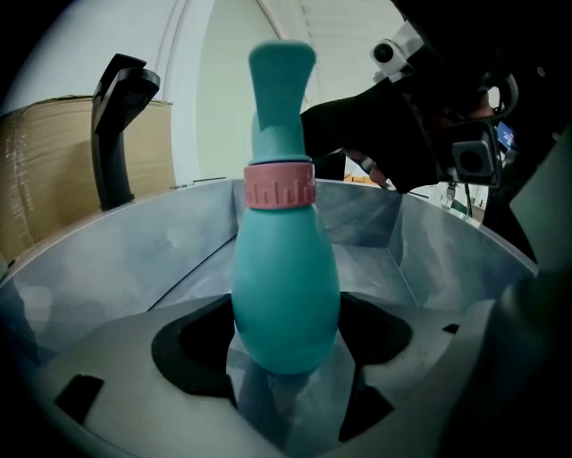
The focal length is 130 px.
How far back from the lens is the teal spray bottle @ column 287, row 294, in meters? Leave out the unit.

0.05

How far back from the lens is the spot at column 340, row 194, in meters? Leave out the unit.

0.24

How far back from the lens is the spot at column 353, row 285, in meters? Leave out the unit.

0.18

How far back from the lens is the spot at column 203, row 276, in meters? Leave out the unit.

0.20

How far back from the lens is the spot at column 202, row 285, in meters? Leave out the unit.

0.18

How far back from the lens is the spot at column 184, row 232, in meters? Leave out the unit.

0.18

